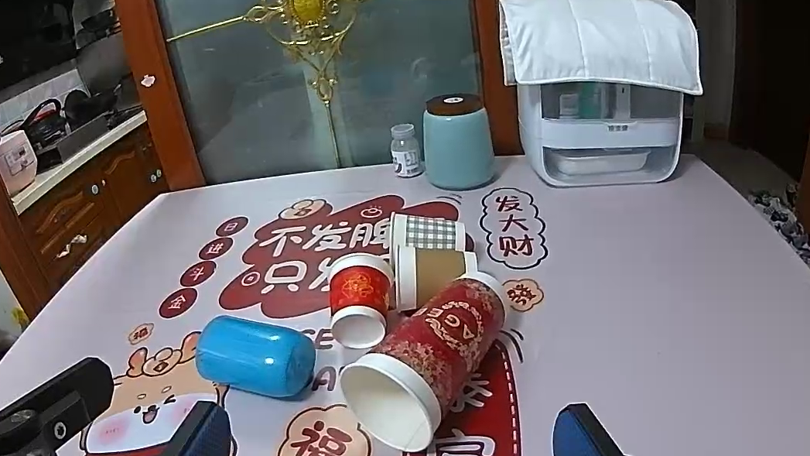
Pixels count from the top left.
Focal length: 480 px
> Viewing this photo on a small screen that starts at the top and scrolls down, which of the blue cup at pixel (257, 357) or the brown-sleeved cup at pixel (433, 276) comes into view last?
the blue cup
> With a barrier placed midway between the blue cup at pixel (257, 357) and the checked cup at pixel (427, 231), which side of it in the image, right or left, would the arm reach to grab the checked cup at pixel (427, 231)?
right
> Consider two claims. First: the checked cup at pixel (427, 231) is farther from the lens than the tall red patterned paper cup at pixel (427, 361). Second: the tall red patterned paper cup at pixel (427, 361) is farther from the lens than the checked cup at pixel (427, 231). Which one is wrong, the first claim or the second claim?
the second claim
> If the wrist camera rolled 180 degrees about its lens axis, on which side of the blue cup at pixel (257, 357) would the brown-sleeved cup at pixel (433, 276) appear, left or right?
left
